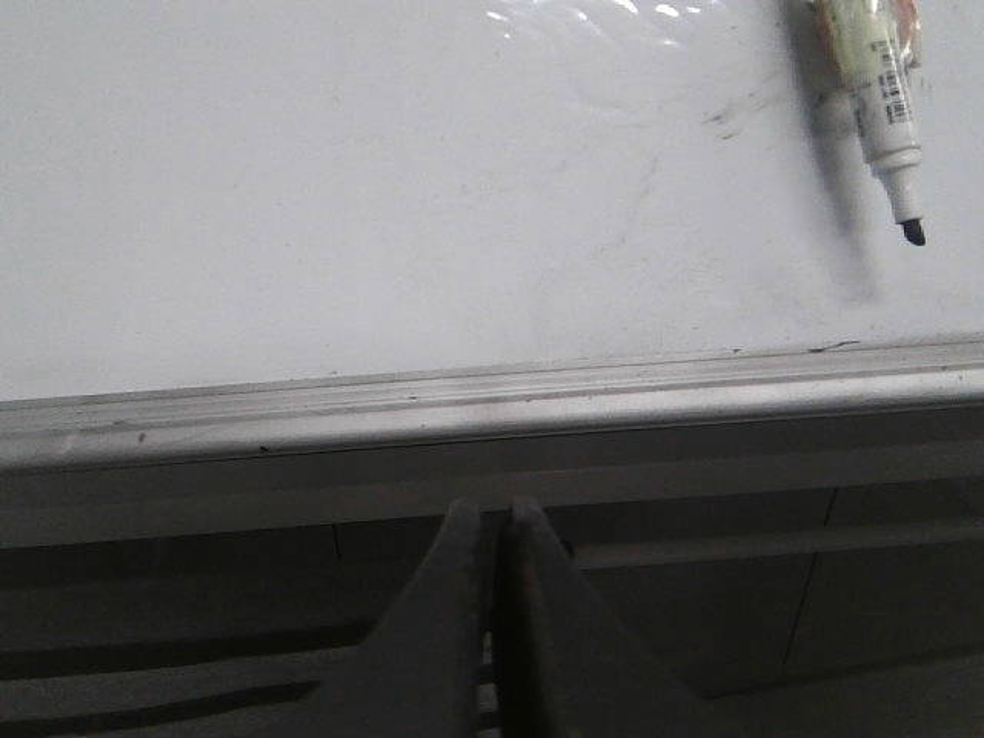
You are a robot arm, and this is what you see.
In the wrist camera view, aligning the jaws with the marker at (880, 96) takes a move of 11 cm right and 6 cm up.
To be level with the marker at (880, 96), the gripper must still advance 13 cm.
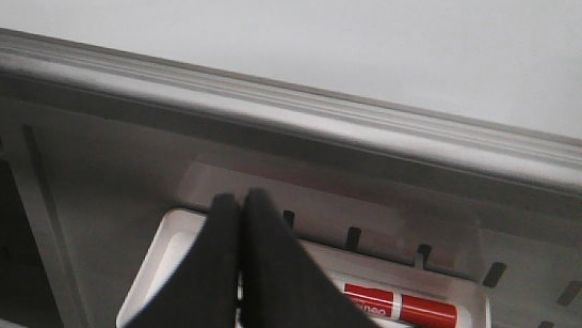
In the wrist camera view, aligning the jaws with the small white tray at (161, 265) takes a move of 5 cm left and 15 cm down.
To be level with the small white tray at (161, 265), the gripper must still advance 17 cm.
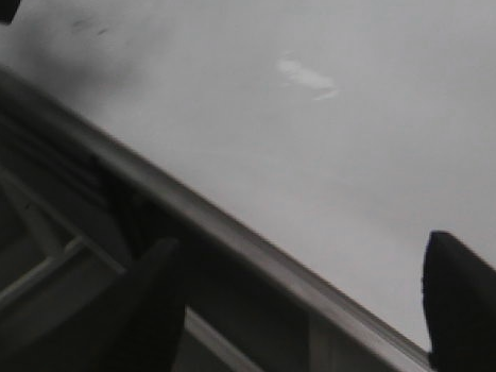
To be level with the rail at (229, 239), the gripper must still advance 21 cm.
